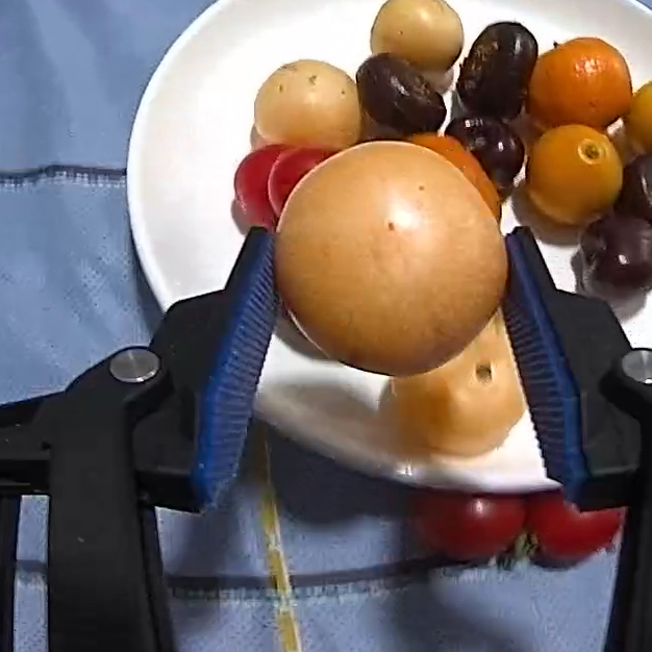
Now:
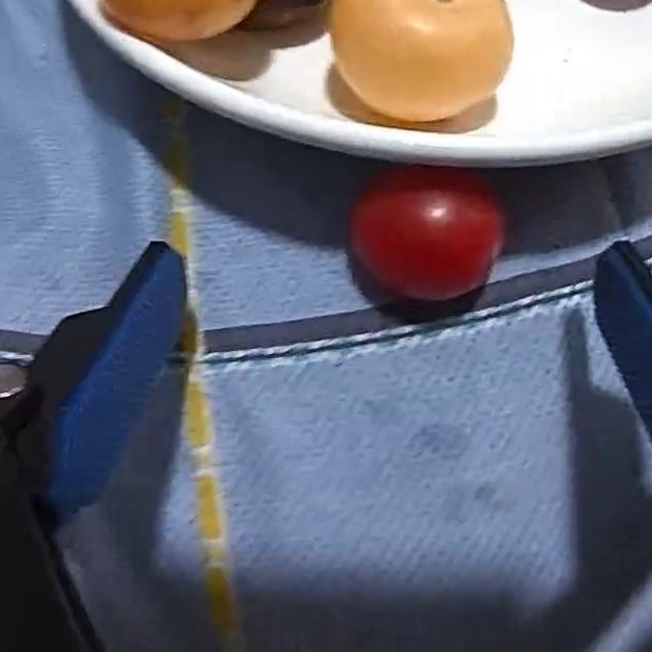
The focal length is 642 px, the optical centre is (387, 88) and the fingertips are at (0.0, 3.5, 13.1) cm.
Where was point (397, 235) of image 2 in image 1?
[446, 524]
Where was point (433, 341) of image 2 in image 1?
[462, 581]
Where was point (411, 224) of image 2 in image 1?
[457, 518]
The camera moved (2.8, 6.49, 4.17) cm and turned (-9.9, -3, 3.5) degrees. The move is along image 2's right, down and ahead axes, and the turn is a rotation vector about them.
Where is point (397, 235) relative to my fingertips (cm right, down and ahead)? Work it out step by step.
Match in image 1: (446, 524)
Lens distortion: too large to triangulate
Depth by eye ≈ 12.4 cm
Right of the camera = (x - centre x) * depth / focal length = (397 - 387) * 12.4 / 642 = 0.2 cm
Down from the camera = (y - centre y) * depth / focal length = (235 - 88) * 12.4 / 642 = 2.8 cm
From the fingertips = (right, down, depth) - fingertips = (0.2, 2.8, 12.4) - (0.0, 3.5, 13.1) = (0.2, -0.7, -0.7) cm
Between the fingers? yes
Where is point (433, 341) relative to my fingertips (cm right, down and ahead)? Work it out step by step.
Match in image 1: (462, 581)
Lens distortion: too large to triangulate
Depth by eye ≈ 13.0 cm
Right of the camera ≈ 1.0 cm
Down from the camera ≈ 5.4 cm
From the fingertips = (right, down, depth) - fingertips = (1.0, 5.4, 13.0) - (0.0, 3.5, 13.1) = (1.0, 1.9, -0.1) cm
Between the fingers? no
